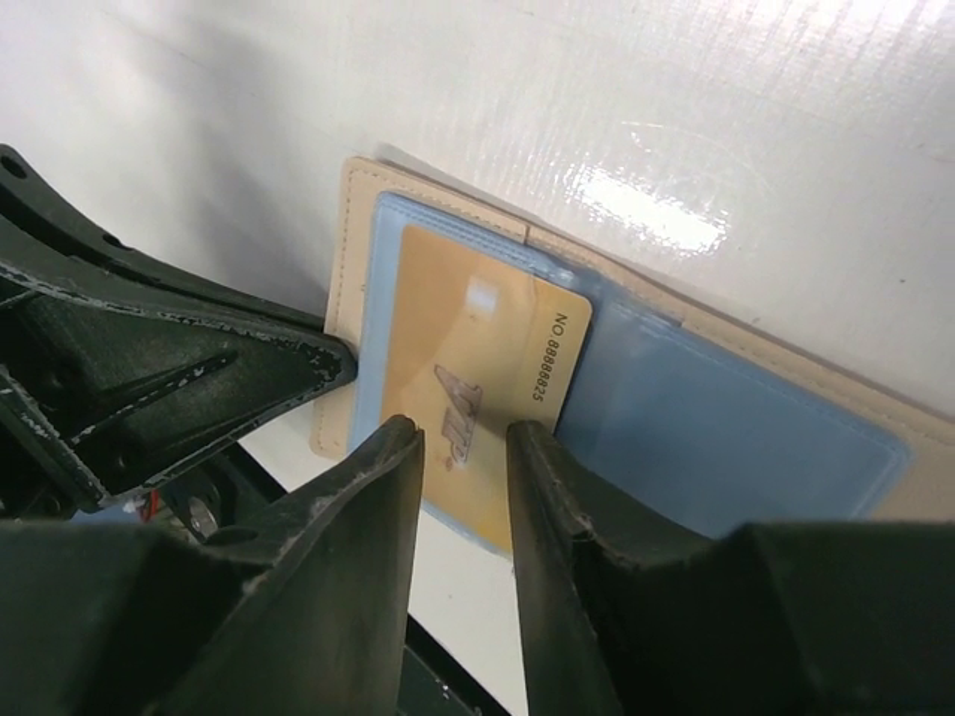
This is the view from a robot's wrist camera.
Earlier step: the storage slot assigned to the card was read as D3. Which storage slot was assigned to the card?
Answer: The card was assigned to slot D3.
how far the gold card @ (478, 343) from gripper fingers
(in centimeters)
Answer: 2.2 centimeters.
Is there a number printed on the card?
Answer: Yes, a number is printed along one edge of the card.
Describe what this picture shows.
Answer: A gripper is positioned over a gold VIP card lying on an open beige holder with blue plastic sleeves, on a shiny white surface.
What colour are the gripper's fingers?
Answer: The gripper's fingers are black.
